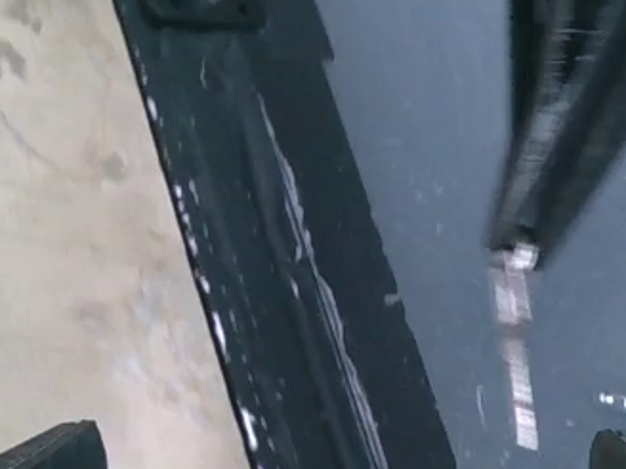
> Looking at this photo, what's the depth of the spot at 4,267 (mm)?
About 337 mm.
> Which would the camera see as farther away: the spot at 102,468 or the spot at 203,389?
The spot at 203,389.
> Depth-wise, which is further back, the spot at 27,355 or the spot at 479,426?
The spot at 479,426.
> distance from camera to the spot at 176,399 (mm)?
About 352 mm.
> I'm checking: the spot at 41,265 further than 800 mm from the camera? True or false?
False.
